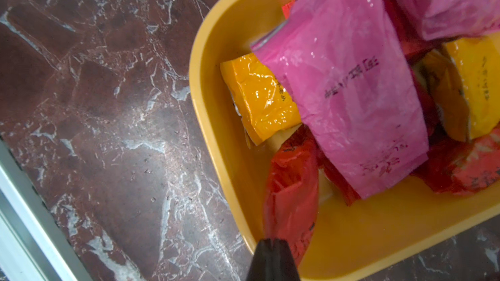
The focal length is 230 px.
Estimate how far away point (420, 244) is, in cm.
13.2
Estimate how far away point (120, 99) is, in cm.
17.4
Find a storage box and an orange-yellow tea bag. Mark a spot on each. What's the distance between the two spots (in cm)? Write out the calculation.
Storage box: pixel (366, 236), depth ~ 14.8 cm
Orange-yellow tea bag: pixel (267, 110), depth ~ 14.3 cm
Difference in the image plane ~ 10.0 cm
Depth difference = 14.8 - 14.3 = 0.5 cm
Distance = sqrt(difference in the image plane**2 + depth difference**2) = sqrt(10.0**2 + 0.5**2) = 10.0 cm
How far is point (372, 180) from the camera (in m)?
0.140
